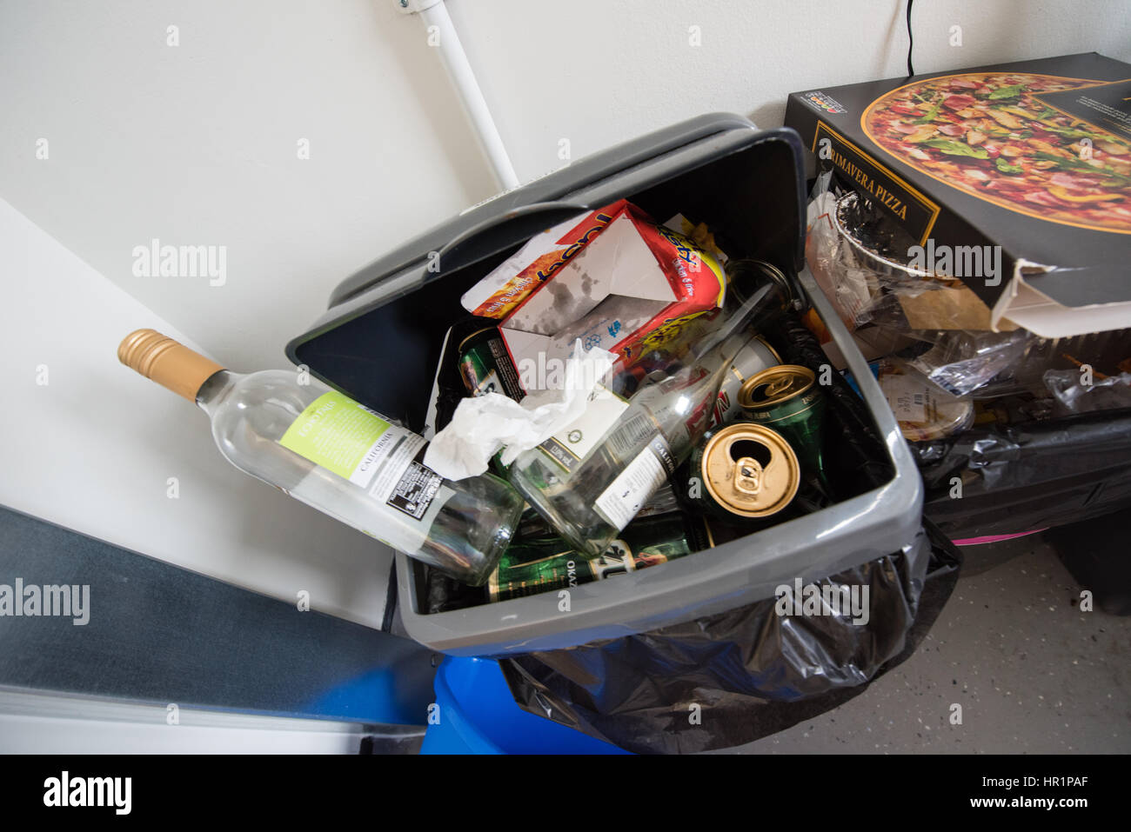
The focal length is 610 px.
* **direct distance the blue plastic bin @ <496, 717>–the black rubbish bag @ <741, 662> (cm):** 28.1
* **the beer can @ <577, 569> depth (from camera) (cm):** 41.0
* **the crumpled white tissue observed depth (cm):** 38.3
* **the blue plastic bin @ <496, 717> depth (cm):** 59.3
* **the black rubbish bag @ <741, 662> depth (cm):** 42.4
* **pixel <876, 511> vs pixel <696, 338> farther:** pixel <696, 338>
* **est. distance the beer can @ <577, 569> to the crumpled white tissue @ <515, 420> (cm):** 11.1
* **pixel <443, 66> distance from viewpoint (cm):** 46.1
